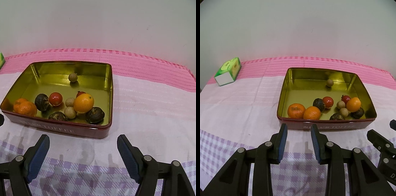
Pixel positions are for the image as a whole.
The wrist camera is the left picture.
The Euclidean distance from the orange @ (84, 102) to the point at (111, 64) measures 0.219 metres.
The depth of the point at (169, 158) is 0.170 metres.
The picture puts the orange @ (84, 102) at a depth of 0.195 metres.
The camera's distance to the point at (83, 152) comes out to 0.177 metres.
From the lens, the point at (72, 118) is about 0.211 metres away.
